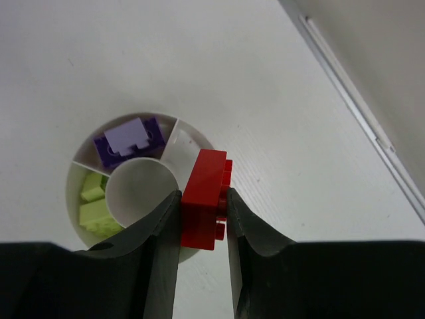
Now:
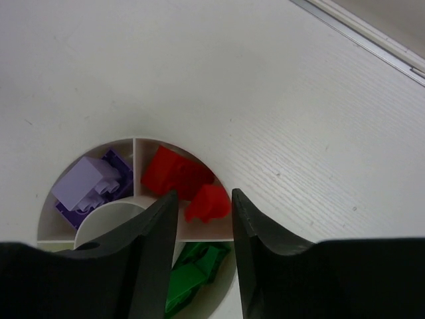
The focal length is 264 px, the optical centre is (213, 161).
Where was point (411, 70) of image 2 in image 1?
[376, 139]
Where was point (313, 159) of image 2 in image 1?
[287, 178]
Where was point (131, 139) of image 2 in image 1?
[174, 118]
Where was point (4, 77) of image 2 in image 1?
[61, 15]
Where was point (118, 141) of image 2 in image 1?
[162, 114]
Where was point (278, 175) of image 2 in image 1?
[258, 180]
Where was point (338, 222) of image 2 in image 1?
[287, 230]
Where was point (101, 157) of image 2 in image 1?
[144, 121]
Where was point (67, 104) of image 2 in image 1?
[110, 61]
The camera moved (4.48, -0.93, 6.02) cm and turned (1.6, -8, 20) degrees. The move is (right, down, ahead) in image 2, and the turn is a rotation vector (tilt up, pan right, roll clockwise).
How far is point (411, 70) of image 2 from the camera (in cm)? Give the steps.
Same point in image 1: (376, 139)
Lens distortion: small
Without the rotation = (376, 139) rotated by (-1.6, 8, -20) degrees = (412, 78)
Shift in y = 78 − 70 = 8 px, too small to triangulate
Depth by eye ≈ 27.9 cm
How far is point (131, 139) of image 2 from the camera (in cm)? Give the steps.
Same point in image 1: (174, 118)
Lens distortion: small
Without the rotation = (174, 118) rotated by (-1.6, 8, -20) degrees = (200, 135)
Shift in x = 200 − 131 = 69 px
Pixels from centre = 200 − 213 = -13 px
Depth = (focal length × move right − pixels from centre × move ahead) ÷ shift = (264 × 4.48 − (-13) × 6.02) ÷ 69 = (1182.72 − (-78.26)) ÷ 69 = 1260.98 ÷ 69 = 18.3 cm
